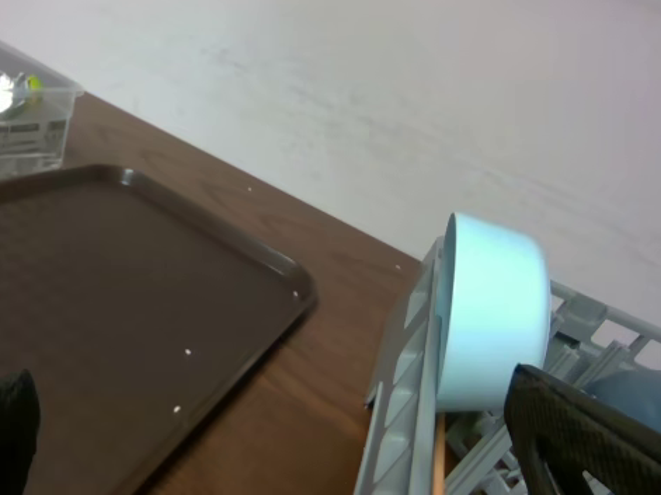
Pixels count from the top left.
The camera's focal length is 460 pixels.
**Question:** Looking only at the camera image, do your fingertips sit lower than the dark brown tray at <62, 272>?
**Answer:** yes

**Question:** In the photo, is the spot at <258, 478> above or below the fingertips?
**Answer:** below

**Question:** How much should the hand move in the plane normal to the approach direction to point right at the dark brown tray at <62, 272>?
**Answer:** left: 17.6 cm / down: 10.7 cm

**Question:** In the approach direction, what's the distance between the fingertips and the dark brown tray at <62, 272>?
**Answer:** 25.4 cm

